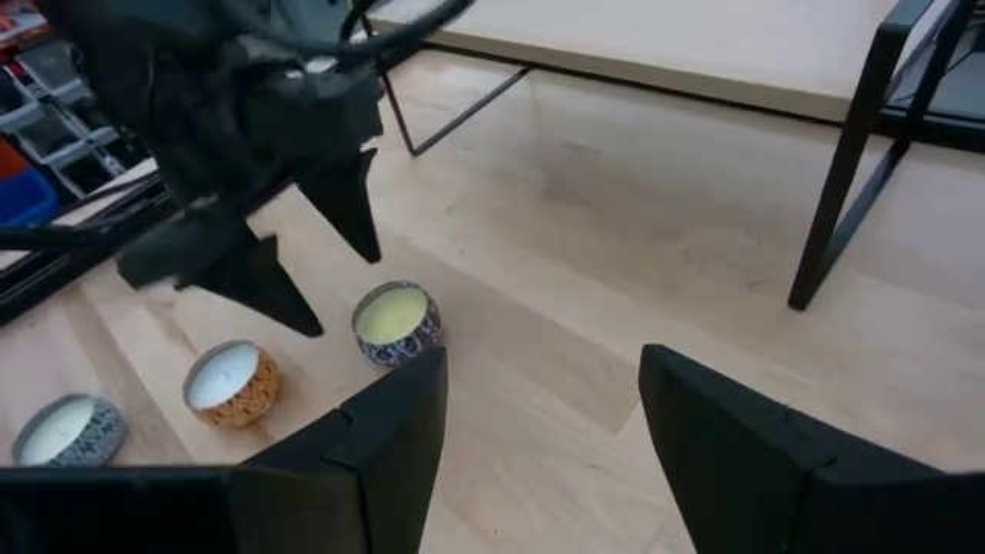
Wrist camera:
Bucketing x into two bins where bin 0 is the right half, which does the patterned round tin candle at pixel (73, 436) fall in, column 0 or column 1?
column 1
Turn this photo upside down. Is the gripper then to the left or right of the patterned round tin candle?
left
